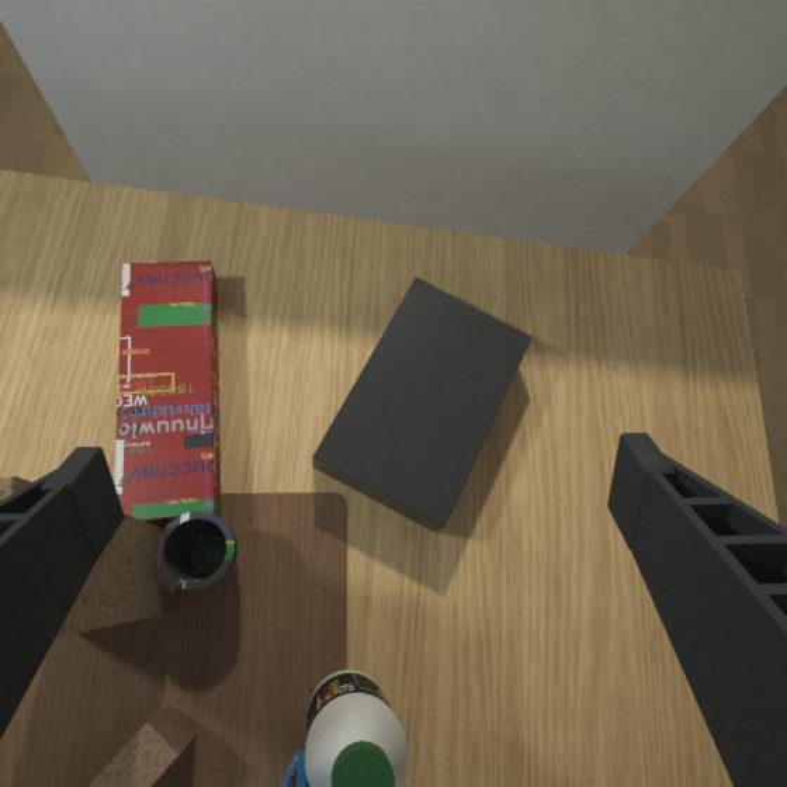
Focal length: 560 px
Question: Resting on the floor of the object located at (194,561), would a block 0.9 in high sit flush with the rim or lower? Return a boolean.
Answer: true

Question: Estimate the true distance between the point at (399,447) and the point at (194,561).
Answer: 7.0 in

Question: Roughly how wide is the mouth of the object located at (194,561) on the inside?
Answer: 1.6 in

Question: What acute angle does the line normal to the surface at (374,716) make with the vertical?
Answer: 63 degrees

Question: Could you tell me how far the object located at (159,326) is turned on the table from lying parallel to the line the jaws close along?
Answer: 85 degrees

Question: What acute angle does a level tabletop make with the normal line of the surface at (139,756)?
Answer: 90 degrees

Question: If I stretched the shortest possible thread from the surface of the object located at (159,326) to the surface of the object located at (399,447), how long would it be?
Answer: 2.9 in

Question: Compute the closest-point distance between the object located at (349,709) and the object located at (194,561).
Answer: 4.0 in

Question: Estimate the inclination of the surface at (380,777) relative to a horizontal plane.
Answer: 0 degrees

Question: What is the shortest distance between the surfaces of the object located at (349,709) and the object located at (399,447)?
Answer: 4.6 in

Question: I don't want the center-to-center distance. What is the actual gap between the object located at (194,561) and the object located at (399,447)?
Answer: 3.0 in

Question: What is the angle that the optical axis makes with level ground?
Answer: 70 degrees

